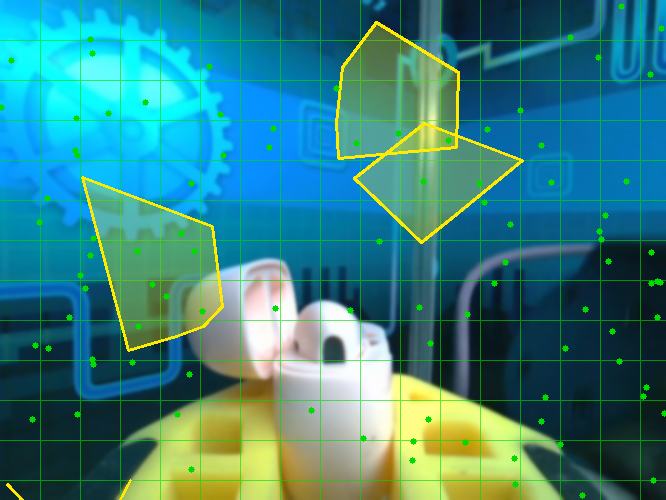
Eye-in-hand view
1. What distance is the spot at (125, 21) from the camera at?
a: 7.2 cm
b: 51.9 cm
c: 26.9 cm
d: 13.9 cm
b
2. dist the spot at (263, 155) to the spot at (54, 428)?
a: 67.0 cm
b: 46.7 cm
b
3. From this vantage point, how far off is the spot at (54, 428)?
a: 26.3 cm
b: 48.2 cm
b
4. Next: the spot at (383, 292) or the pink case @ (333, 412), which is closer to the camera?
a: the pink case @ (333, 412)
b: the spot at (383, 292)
a
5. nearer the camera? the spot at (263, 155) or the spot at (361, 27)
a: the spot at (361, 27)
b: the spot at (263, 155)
b
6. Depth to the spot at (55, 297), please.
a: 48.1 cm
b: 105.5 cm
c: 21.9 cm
a
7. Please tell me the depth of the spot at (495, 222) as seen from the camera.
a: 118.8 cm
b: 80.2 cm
b
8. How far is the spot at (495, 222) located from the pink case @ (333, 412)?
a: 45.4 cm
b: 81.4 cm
b
